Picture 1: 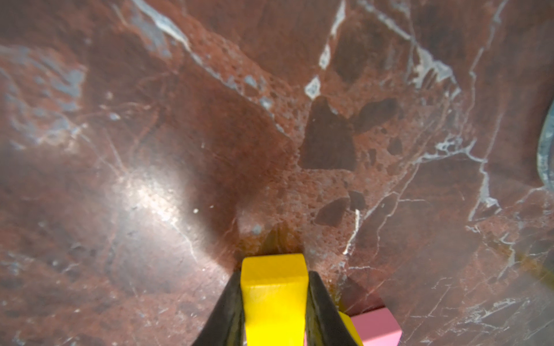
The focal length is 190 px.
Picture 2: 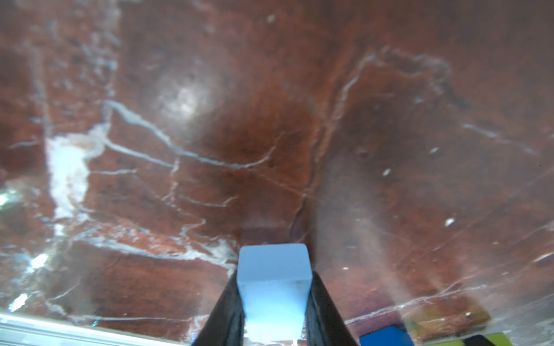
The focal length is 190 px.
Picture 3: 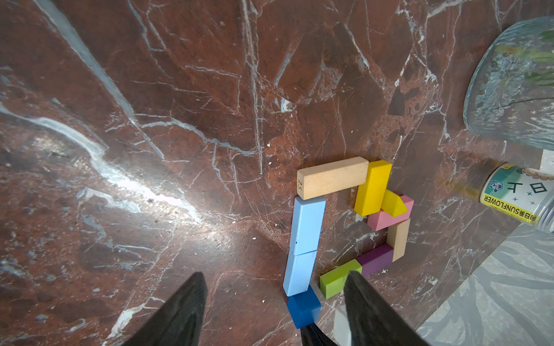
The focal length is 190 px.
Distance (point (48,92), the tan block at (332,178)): 20.4 cm
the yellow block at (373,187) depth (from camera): 21.8 cm
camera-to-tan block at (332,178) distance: 19.0 cm
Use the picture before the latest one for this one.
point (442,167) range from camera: 6.7 cm
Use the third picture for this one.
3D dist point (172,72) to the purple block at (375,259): 31.9 cm
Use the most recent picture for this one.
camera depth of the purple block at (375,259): 28.4 cm
